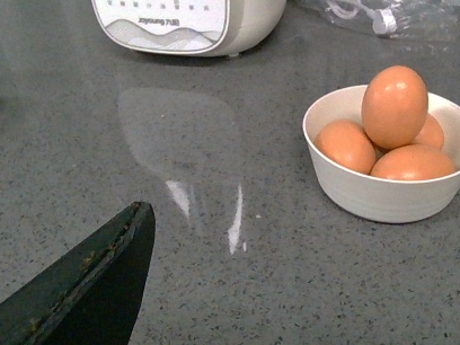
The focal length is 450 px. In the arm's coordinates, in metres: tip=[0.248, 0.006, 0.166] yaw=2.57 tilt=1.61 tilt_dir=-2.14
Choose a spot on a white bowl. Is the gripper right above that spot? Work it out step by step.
White bowl: at (381, 188)
Where the gripper would land: below the image
Gap right in the image ≈ 0.040 m
Gap up in the image ≈ 0.132 m
Image right, in the arm's axes = (cos(yaw), sin(yaw)) = (cos(2.57), sin(2.57)) = (-0.841, 0.541)
Image up, in the arm's axes = (-sin(yaw), cos(yaw)) = (-0.541, -0.841)
Move = gap right × image right + gap up × image up = 0.040 × (-0.841, 0.541) + 0.132 × (-0.541, -0.841) = (-0.105, -0.089) m
Target = tip + move = (0.248, 0.006) + (-0.105, -0.089) = (0.143, -0.083) m
Distance to move = √((-0.105)² + (-0.089)²) = 0.138 m
Lined up (within 0.02 m)? 0.138 ≥ 0.02, so no
